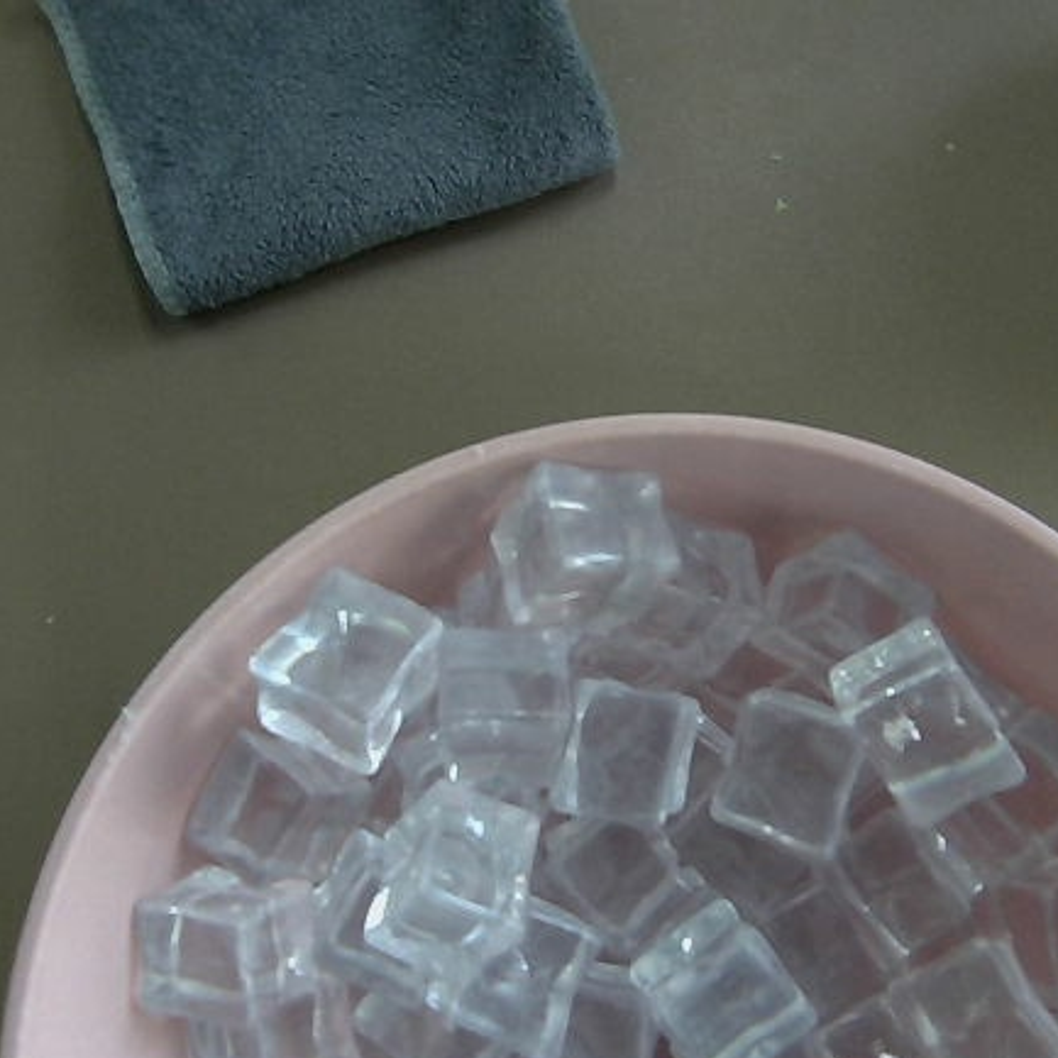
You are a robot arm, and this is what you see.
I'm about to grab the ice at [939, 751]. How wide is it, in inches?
Just about 0.8 in.

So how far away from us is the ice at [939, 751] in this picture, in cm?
Roughly 19.3 cm.

